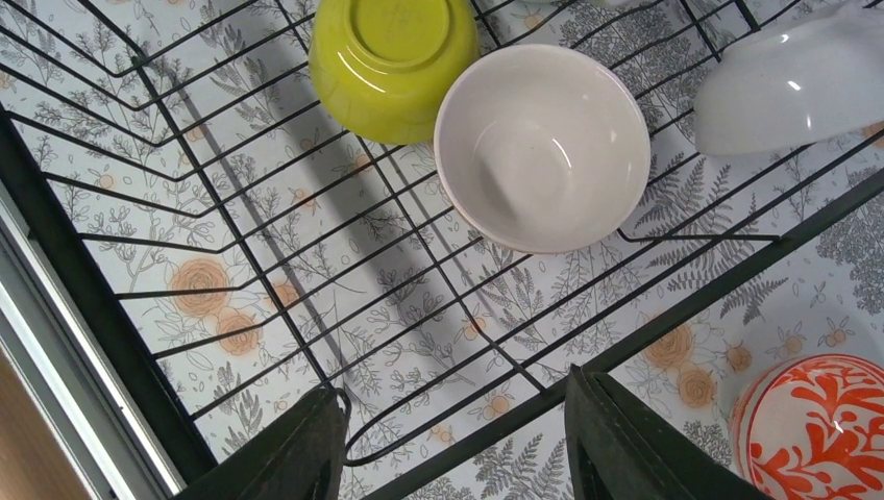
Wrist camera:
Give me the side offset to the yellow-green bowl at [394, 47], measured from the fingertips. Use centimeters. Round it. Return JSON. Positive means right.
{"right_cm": -4}
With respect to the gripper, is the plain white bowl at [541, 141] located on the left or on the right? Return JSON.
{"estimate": "right"}
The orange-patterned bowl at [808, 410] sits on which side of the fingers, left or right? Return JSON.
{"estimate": "right"}
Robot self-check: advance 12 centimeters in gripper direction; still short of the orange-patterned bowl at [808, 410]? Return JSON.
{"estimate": true}
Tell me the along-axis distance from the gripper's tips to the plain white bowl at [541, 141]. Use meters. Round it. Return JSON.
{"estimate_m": 0.22}
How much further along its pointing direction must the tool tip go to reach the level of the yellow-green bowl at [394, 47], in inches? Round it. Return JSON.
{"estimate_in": 8}
